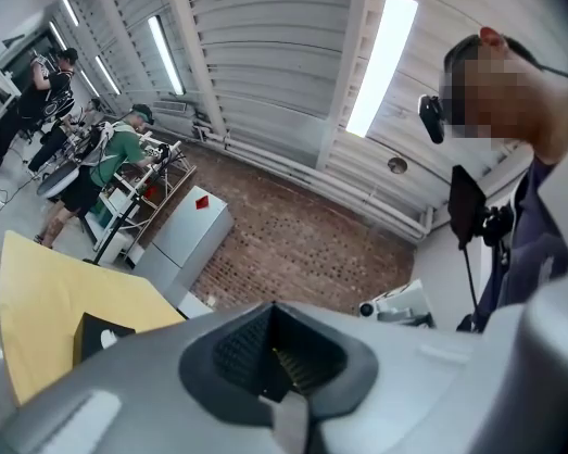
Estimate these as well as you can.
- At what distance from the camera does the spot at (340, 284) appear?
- 200.4 centimetres
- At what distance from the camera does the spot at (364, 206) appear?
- 212.1 centimetres
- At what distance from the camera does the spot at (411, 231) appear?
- 196.9 centimetres
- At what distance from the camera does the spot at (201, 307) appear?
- 179.9 centimetres
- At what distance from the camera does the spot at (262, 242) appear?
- 216.7 centimetres
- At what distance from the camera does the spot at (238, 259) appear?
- 207.1 centimetres
